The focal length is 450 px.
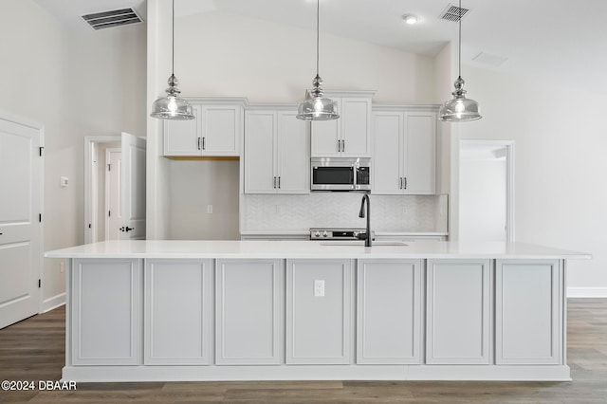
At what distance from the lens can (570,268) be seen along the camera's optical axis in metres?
5.84

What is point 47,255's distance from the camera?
283cm

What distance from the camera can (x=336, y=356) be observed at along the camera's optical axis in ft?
10.2

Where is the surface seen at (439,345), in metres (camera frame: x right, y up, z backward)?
(0.94, -0.99, -3.11)

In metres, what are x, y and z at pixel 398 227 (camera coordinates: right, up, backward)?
(1.25, -0.33, -5.90)

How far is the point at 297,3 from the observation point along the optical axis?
516 centimetres

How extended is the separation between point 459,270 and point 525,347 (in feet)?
2.29

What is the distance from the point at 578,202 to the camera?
5887mm

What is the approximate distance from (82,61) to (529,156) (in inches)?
230

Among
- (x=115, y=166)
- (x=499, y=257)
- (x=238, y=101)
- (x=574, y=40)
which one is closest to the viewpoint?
(x=499, y=257)

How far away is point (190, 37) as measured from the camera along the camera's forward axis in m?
5.82

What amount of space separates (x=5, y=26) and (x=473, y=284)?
480cm

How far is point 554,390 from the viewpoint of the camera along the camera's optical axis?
2.96 metres

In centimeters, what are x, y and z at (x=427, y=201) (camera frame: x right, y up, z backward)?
(162, 1, -590)

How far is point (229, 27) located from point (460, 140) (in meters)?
3.30

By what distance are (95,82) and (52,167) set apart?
1253mm

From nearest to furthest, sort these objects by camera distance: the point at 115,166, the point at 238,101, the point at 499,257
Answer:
1. the point at 499,257
2. the point at 238,101
3. the point at 115,166

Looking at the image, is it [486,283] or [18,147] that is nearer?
[486,283]

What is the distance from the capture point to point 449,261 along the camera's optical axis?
310 cm

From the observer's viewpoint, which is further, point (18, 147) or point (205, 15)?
point (205, 15)

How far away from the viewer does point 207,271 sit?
3086 millimetres

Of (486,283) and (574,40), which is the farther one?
(574,40)

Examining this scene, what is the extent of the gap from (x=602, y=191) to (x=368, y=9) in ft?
12.7
